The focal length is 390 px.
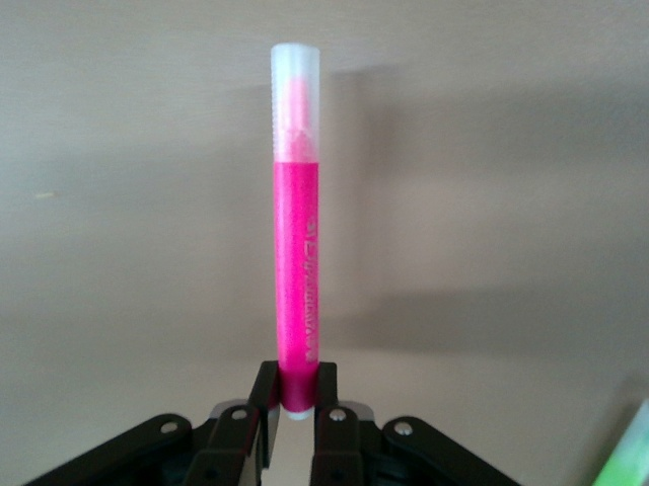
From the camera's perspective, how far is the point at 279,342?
14.2 centimetres

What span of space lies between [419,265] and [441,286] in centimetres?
1.5

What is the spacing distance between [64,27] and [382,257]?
179mm

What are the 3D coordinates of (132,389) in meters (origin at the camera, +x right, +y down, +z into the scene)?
(-0.124, 0.092, 0.248)

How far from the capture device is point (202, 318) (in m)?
0.218

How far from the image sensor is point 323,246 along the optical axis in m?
0.189

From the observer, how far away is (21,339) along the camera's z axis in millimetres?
251

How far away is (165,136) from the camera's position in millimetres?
185

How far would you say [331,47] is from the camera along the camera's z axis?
0.519ft

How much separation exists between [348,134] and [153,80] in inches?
3.63

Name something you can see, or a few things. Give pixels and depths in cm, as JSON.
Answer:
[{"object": "pink pen", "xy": [297, 285], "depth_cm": 13.3}]

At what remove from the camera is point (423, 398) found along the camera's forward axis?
0.688ft

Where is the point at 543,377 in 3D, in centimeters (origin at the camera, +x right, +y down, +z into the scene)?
(10.7, 6.6, 19.3)

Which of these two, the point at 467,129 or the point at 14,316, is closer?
the point at 467,129

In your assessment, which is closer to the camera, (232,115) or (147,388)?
(232,115)

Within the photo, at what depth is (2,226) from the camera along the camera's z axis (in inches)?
8.73

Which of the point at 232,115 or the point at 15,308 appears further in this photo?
the point at 15,308

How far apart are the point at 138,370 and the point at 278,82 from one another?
0.663ft
